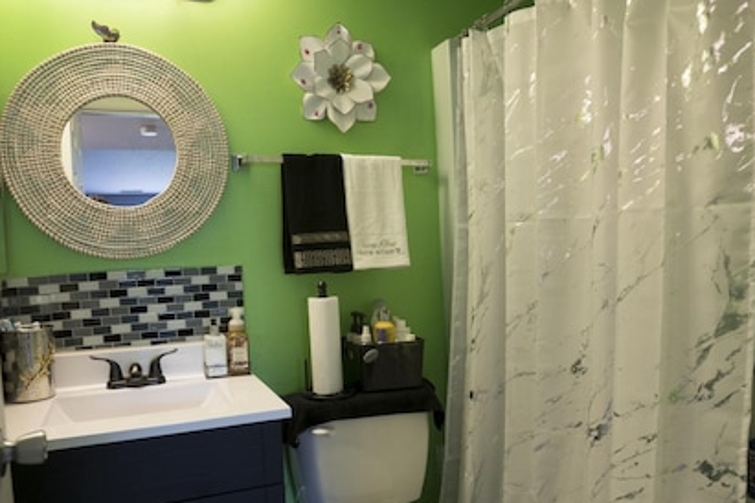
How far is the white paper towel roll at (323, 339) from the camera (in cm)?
177.1
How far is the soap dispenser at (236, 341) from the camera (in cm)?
177.5
